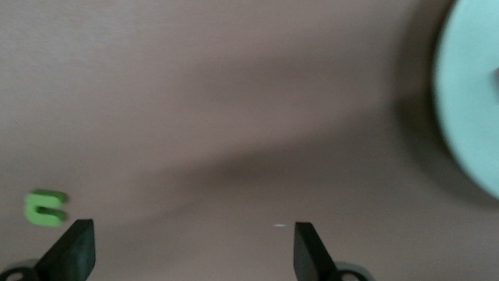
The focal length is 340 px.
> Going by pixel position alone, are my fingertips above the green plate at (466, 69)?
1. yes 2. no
2. no
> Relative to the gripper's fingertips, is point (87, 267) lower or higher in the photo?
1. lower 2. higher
1. lower
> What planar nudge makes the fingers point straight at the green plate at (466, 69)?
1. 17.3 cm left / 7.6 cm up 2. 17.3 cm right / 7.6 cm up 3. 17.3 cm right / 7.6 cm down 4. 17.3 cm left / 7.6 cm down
2. 17.3 cm right / 7.6 cm up
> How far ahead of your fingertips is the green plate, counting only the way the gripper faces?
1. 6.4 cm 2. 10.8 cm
1. 6.4 cm
